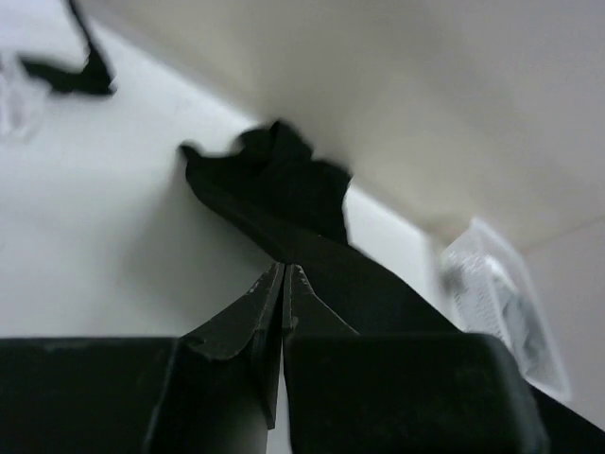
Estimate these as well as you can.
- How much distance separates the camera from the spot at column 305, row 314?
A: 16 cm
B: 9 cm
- B
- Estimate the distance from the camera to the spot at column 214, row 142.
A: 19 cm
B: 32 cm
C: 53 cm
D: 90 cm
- C
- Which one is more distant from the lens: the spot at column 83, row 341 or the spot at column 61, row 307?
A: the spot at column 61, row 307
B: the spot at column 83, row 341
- A
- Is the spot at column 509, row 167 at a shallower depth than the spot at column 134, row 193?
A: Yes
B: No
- B
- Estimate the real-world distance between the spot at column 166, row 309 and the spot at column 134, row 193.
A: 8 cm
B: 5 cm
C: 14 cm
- C
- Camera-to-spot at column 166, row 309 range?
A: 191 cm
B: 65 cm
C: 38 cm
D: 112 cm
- C
